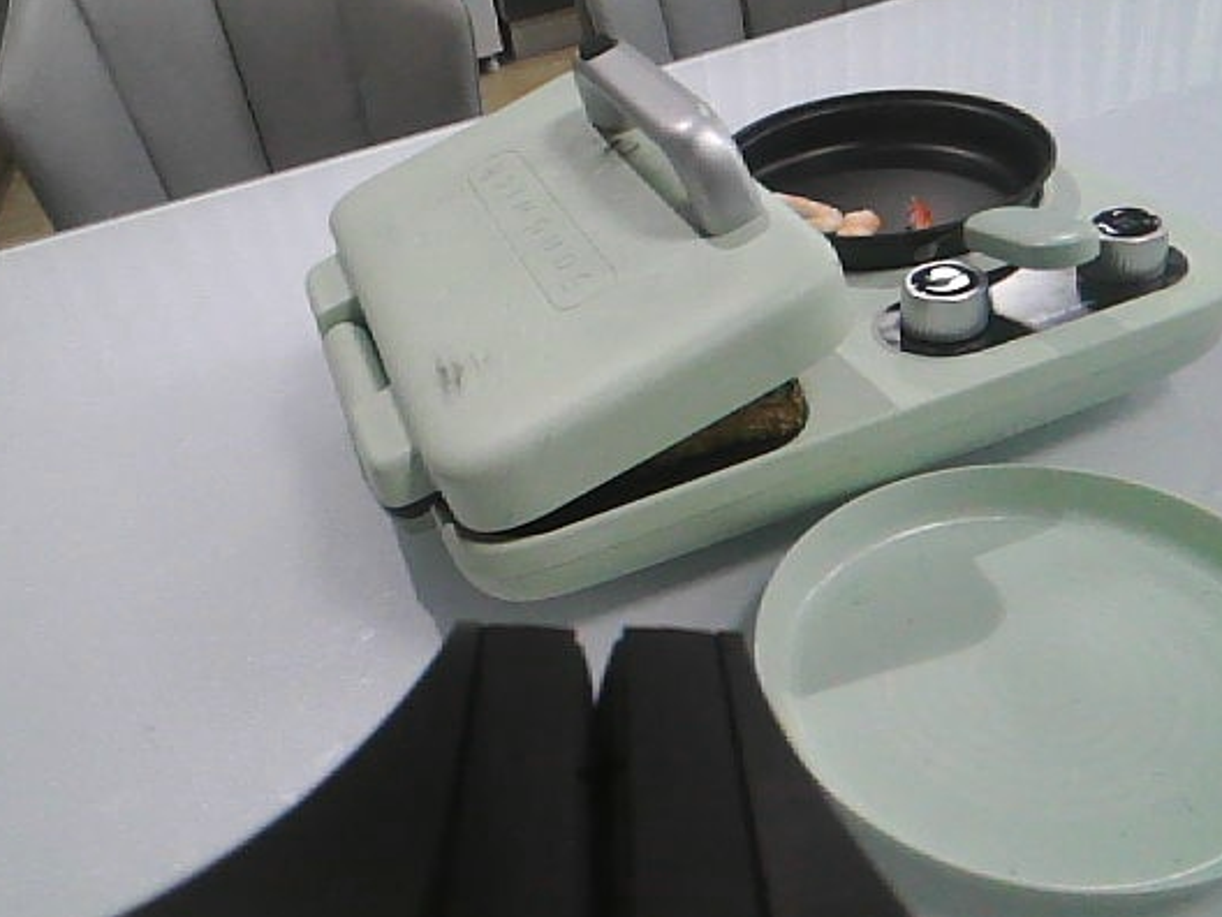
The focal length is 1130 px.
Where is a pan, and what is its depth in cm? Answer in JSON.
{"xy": [931, 158], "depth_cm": 59.8}
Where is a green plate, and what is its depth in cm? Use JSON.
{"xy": [1065, 681], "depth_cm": 38.3}
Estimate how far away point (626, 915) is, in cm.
7.4
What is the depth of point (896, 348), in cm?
45.6
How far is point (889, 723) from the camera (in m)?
0.380
